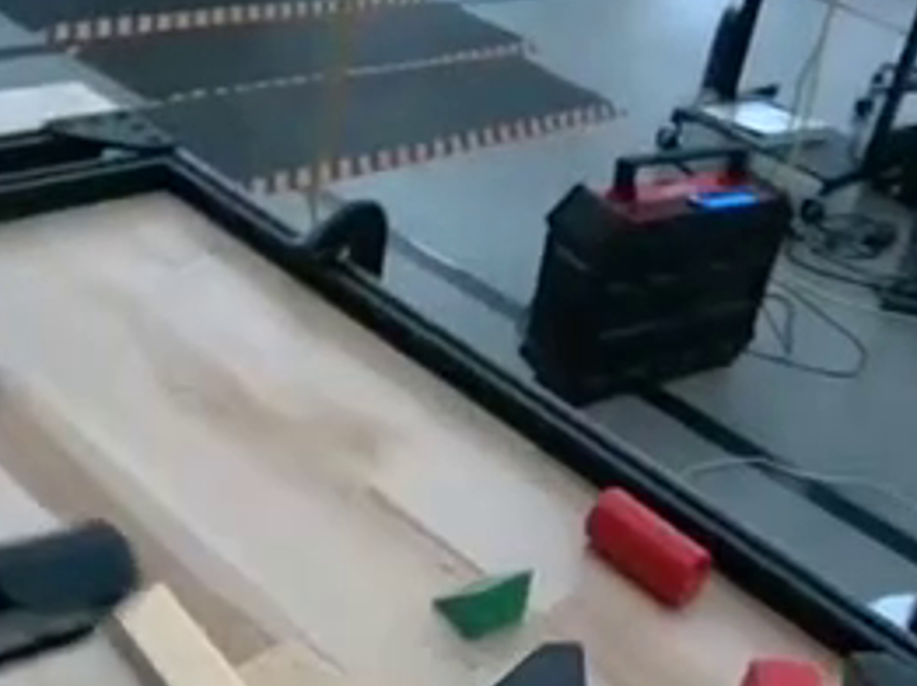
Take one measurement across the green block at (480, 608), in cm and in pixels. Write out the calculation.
Actual size ≈ 3.8 cm
Opposite edges: (448, 621), (530, 590)
Apparent size = sqrt((530 - 448)^2 + (621 - 590)^2) = 88 px
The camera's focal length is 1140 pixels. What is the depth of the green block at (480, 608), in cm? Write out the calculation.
Depth = focal length * actual size / apparent size = 1140 * 3.8 / 88 = 49.2 cm
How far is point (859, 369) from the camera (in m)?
2.58
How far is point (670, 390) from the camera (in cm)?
233.6
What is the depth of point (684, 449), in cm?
218.3
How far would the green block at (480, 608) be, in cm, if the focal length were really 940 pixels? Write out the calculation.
Depth = focal length * actual size / apparent size = 940 * 3.8 / 88 = 40.6 cm
